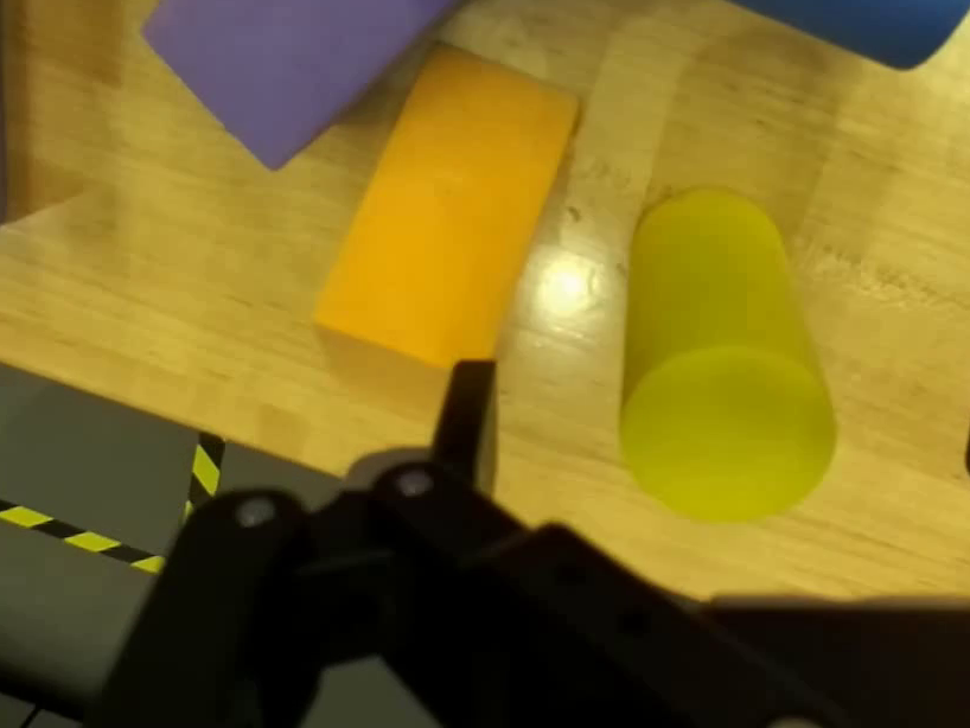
Reading the picture downward from its upper edge, which comes last, the orange block located at column 420, row 285 or the yellow cylindrical block located at column 726, row 423? -> The yellow cylindrical block.
If the image were wrongly displayed as its mirror image, which way would one look from the orange block located at column 420, row 285 to find the yellow cylindrical block located at column 726, row 423, left or right? -> Left.
